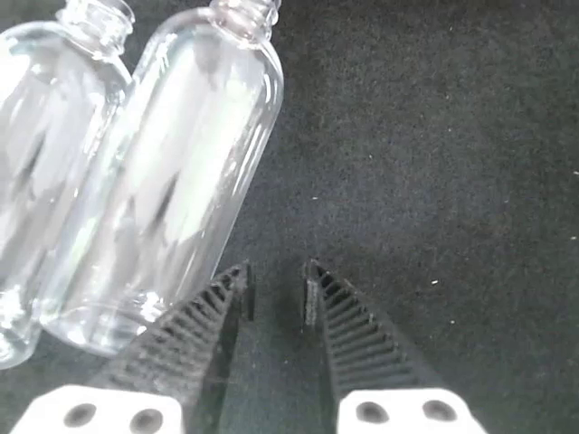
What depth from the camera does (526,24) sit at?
0.464ft

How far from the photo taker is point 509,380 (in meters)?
0.135

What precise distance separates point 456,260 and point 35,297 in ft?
0.443

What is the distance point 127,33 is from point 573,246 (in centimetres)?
16.8

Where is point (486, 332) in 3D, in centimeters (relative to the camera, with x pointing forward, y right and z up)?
(13.6, 6.6, -3.9)

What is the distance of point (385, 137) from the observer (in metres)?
0.141

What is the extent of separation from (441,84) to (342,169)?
44 mm

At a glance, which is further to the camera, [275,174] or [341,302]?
[275,174]

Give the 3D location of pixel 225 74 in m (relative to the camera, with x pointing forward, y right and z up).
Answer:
(0.127, -0.018, 0.043)

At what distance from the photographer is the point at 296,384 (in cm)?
13.9

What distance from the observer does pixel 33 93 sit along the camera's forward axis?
12.8cm

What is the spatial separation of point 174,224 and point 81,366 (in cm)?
6.2

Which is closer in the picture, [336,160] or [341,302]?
[341,302]

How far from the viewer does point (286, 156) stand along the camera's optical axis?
0.143 meters

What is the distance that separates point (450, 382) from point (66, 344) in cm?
13.0

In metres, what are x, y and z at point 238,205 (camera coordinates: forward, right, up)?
(0.140, -0.016, 0.002)

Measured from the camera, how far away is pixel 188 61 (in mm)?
126

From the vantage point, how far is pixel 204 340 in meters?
0.096

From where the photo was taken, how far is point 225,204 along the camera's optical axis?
0.441 ft
